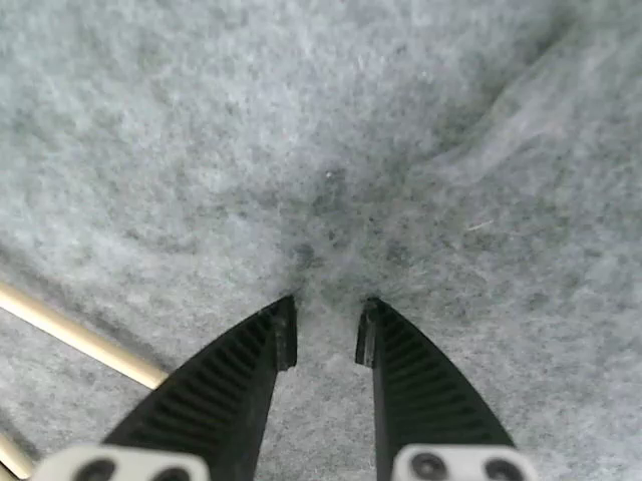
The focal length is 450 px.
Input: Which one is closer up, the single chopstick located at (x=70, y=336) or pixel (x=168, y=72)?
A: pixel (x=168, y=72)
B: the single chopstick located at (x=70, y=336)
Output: A
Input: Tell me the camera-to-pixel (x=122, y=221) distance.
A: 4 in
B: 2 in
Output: A
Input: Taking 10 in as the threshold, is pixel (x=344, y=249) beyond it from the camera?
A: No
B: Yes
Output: A
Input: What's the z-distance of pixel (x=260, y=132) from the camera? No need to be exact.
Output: 4 in
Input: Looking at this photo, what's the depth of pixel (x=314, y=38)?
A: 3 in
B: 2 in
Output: A
